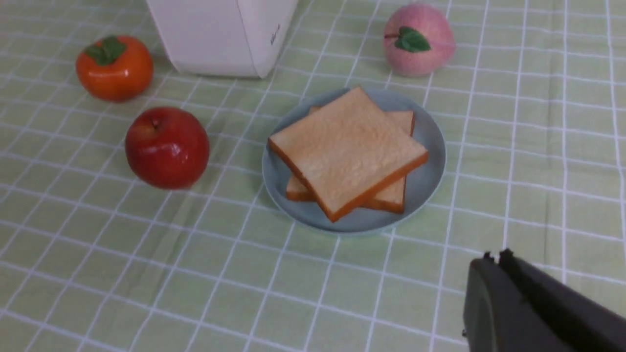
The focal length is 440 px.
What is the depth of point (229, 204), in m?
0.456
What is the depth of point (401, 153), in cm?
42.1
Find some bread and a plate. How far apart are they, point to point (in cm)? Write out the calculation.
Bread: at (346, 150), depth ≈ 43.2 cm
Plate: at (364, 221), depth ≈ 41.9 cm
Gap across the image ≈ 7.0 cm
Depth gap = 43.2 − 41.9 = 1.3 cm
Straight-line distance = √(gap across the image² + depth gap²) = √(7.0² + 1.3²) = 7.1 cm
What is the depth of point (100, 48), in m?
0.545
